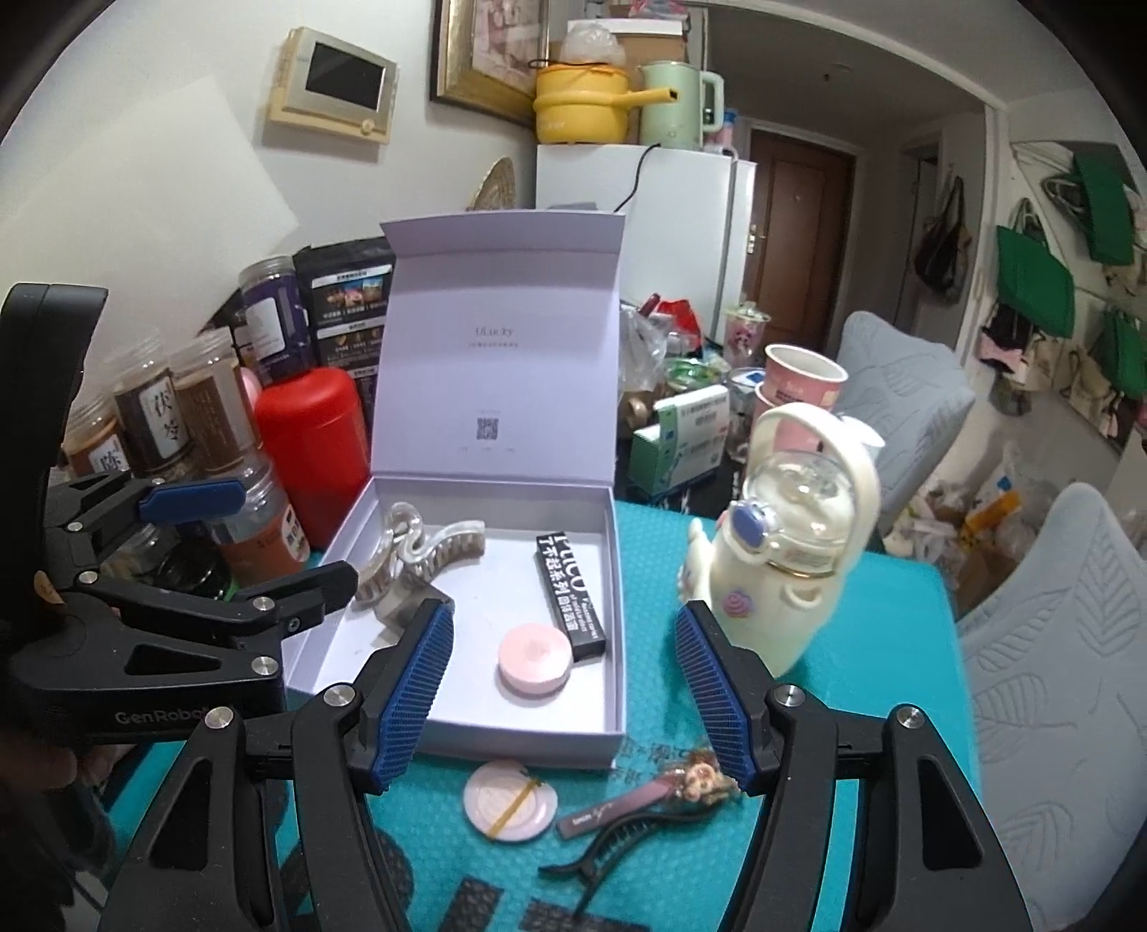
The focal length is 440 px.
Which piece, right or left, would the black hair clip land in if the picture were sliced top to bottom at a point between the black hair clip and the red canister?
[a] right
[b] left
[a]
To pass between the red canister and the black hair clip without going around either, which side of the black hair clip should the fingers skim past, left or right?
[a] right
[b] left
[b]
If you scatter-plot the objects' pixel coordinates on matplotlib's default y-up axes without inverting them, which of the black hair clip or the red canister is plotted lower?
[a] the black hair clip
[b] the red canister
[b]
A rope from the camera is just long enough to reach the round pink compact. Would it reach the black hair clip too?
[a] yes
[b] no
[a]
